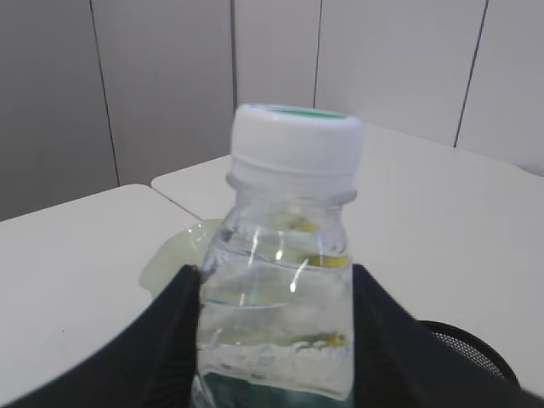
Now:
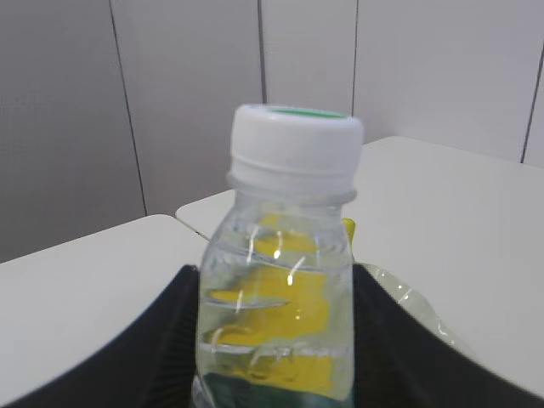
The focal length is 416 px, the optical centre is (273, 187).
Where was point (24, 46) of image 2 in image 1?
[3, 18]
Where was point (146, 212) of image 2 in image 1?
[119, 181]
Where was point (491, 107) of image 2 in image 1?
[432, 96]
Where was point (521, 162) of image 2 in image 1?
[454, 146]
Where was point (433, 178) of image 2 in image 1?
[378, 158]
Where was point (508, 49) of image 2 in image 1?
[448, 46]
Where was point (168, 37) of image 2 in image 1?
[143, 14]
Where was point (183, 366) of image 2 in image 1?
on the gripper
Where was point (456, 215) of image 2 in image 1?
[390, 189]
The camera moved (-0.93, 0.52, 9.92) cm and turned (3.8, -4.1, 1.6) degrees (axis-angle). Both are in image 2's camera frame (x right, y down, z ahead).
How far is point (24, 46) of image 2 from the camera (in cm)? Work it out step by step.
In image 1: (3, 18)
Lens distortion: small
Corrected for the turn = (3, 18) rotated by (-3.8, 4.1, -1.6) degrees = (45, 62)
Shift in x = 45 - 24 = 21 px
Pixels from centre = 45 - 273 = -228 px
Depth = (focal length * move right - pixels from centre * move ahead) / shift = (416 * (-0.93) - (-228) * 9.92) / 21 = (-386.88 - (-2261.76)) / 21 = 1874.88 / 21 = 89.3 cm
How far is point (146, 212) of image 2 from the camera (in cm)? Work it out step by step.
In image 1: (119, 181)
Lens distortion: small
Corrected for the turn = (119, 181) rotated by (-3.8, 4.1, -1.6) degrees = (152, 212)
Shift in x = 152 - 146 = 6 px, too small to triangulate
Depth by eye ≈ 122.2 cm
